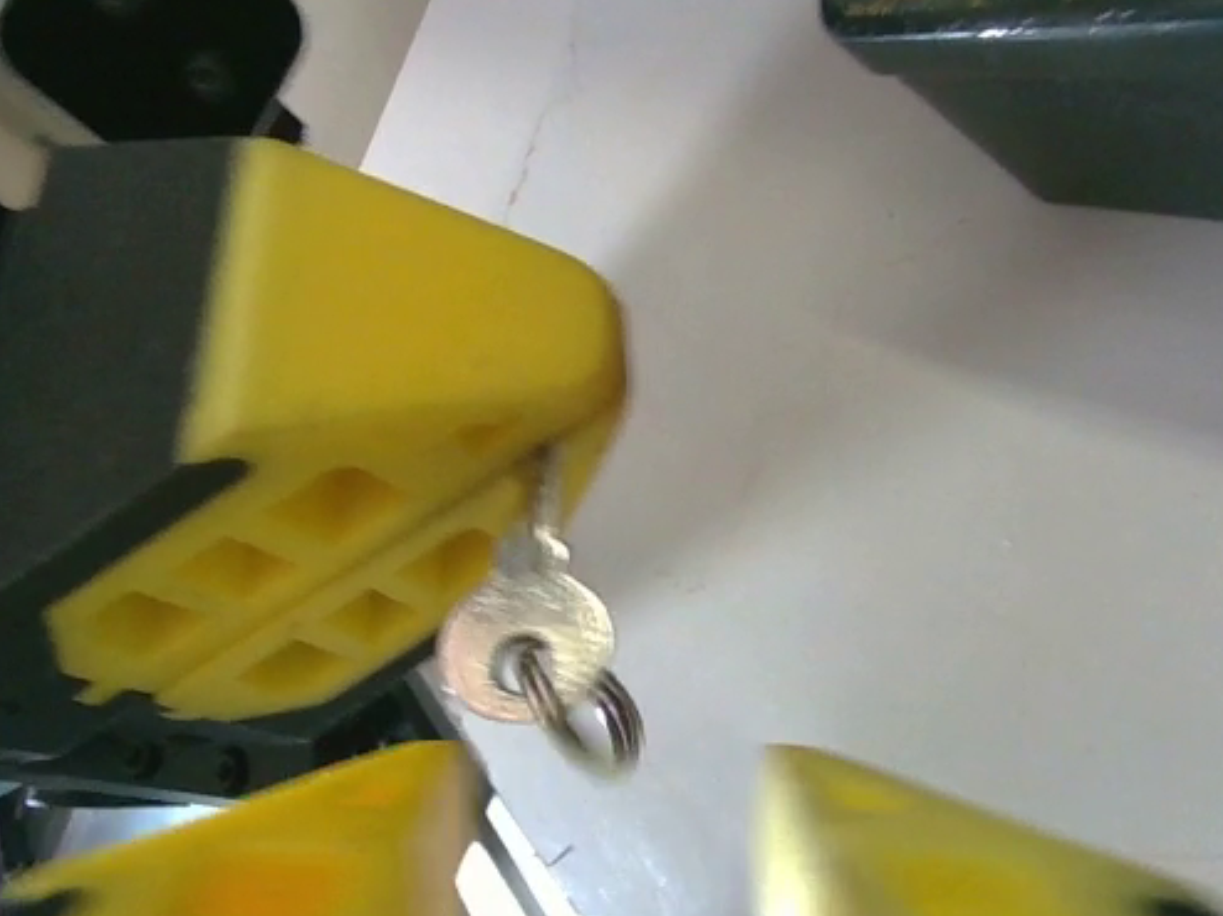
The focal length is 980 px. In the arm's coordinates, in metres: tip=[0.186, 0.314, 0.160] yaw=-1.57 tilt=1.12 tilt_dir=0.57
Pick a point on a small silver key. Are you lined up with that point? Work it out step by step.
Small silver key: pixel (533, 602)
Going straight down, the gripper lands at: (1191, 823)
Error right in the image ≈ -0.007 m
Error up in the image ≈ 0.019 m
Image right, in the arm's axes = (cos(yaw), sin(yaw)) = (cos(-1.57), sin(-1.57)) = (0.001, -1.000)
Image up, in the arm's axes = (-sin(yaw), cos(yaw)) = (1.000, 0.001)
Move = error right × image right + error up × image up = -0.007 × (0.001, -1.000) + 0.019 × (1.000, 0.001) = (0.019, 0.007) m
Target = tip + move = (0.186, 0.314) + (0.019, 0.007) = (0.205, 0.321) m
Distance to move = √(0.019² + 0.007²) = 0.02025 m
Lined up (within 0.02 m)? 0.02025 ≥ 0.02, so no
